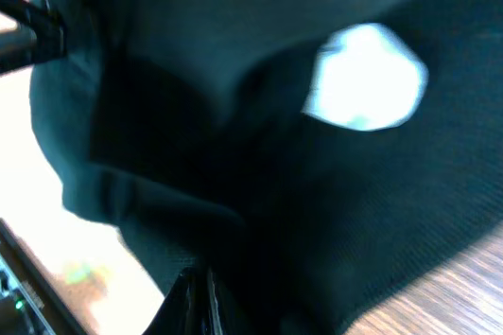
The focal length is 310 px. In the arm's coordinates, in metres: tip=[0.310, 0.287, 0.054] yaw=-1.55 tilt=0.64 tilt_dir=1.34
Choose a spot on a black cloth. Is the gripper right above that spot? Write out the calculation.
Black cloth: at (320, 209)
Spot straight below the gripper: (281, 219)
Error right in the image: about 0.016 m
Error up in the image: about 0.008 m
Image right, in the arm's axes = (cos(yaw), sin(yaw)) = (cos(-1.55), sin(-1.55)) = (0.021, -1.000)
Image up, in the arm's axes = (-sin(yaw), cos(yaw)) = (1.000, 0.021)
Move = error right * image right + error up * image up = 0.016 * (0.021, -1.000) + 0.008 * (1.000, 0.021) = (0.008, -0.016) m
New position = tip + move = (0.310, 0.287) + (0.008, -0.016) = (0.318, 0.271) m
Length of the move = sqrt(0.008^2 + (-0.016)^2) = 0.018 m
Lined up (within 0.02 m)? 0.018 < 0.02, so yes
